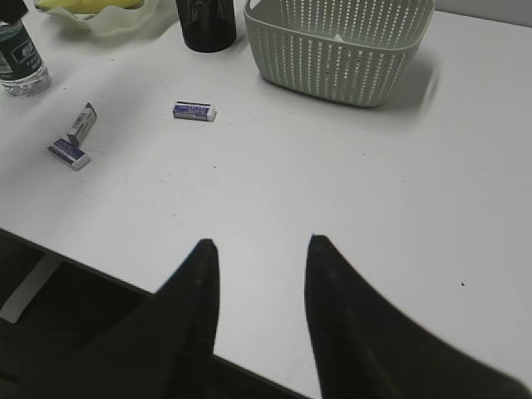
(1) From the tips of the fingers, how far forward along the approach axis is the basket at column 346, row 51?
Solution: ~34.7 centimeters.
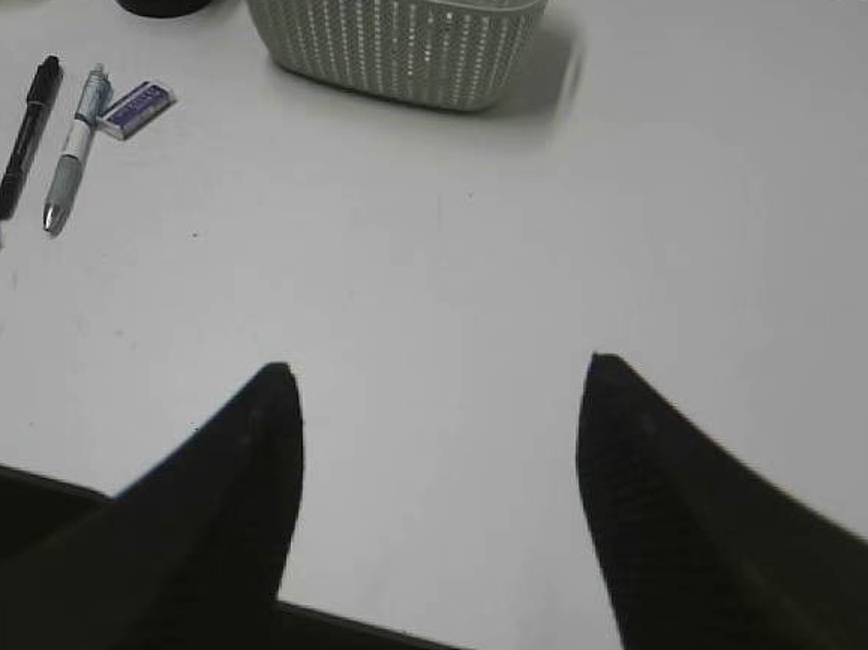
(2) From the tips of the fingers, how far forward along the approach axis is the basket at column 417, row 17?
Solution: ~36.1 centimeters.
